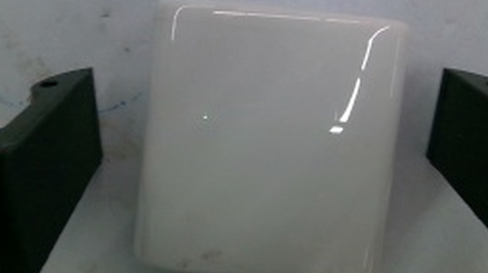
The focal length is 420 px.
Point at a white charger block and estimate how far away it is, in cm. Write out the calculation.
Position in the image: (276, 79)
Endpoints: (147, 131), (391, 156)
Apparent size = √((391 − 147)² + (156 − 131)²) = 245 px
Real size ≈ 4.5 cm
Depth = focal length × real size ÷ apparent size = 420 × 4.5 ÷ 245 = 7.7 cm
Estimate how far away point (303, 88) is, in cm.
7.5
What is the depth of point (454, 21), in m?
0.097
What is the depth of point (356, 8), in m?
0.097
